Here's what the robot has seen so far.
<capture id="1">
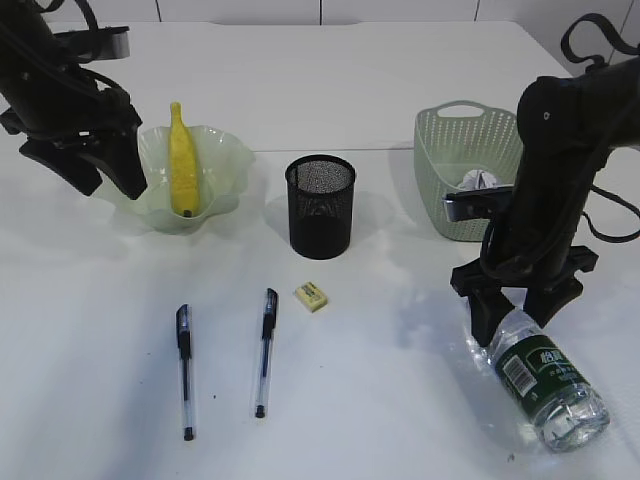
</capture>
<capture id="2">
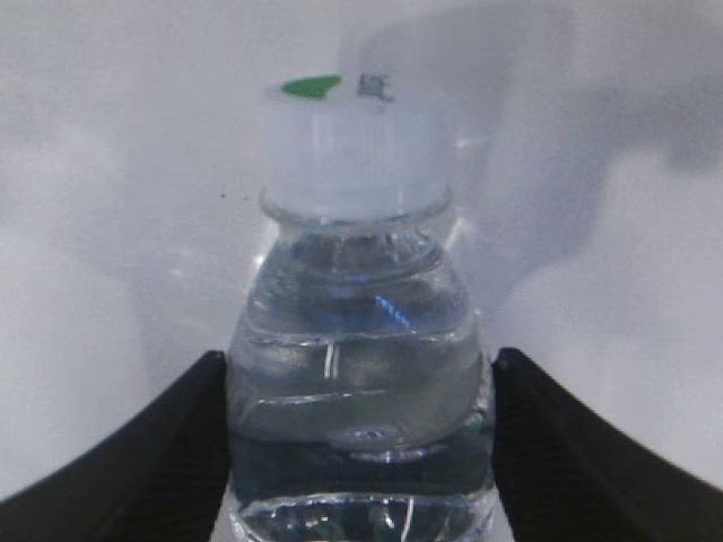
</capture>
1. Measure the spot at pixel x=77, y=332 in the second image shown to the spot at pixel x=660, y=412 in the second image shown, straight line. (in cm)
15.5 centimetres
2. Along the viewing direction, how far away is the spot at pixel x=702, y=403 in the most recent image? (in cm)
14.5 centimetres
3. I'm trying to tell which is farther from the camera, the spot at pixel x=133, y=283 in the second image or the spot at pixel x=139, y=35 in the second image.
The spot at pixel x=133, y=283 in the second image
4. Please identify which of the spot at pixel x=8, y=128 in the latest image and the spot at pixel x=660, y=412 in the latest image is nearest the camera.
The spot at pixel x=8, y=128 in the latest image
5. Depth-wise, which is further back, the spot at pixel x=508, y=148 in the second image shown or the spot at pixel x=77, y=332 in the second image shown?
The spot at pixel x=77, y=332 in the second image shown
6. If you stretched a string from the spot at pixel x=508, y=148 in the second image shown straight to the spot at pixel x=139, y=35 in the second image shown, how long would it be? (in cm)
7.7 centimetres
